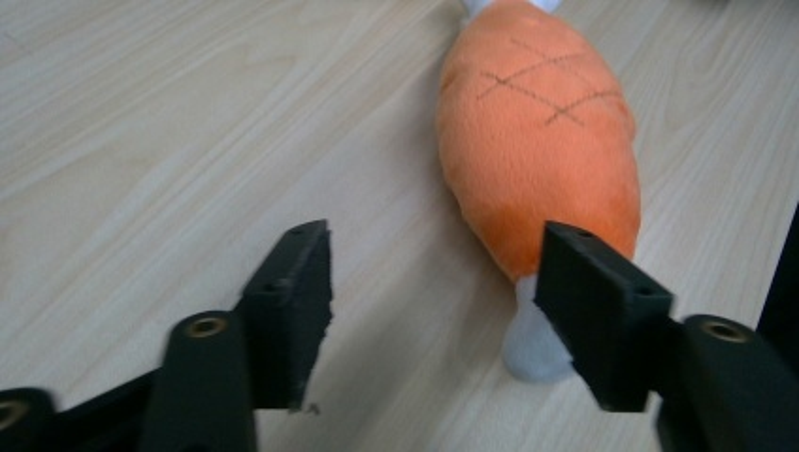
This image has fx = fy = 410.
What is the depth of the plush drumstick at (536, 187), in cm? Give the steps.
Actual span ~ 6.1 cm
Edge pixels: (455, 193), (637, 181)
Apparent span = sqrt((637 - 455)**2 + (193 - 181)**2) = 182 px
Distance from the camera = focal length * actual span / apparent span = 410 * 6.1 / 182 = 13.7 cm
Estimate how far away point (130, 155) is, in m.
0.17
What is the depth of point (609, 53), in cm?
22.6
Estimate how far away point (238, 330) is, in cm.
6.6
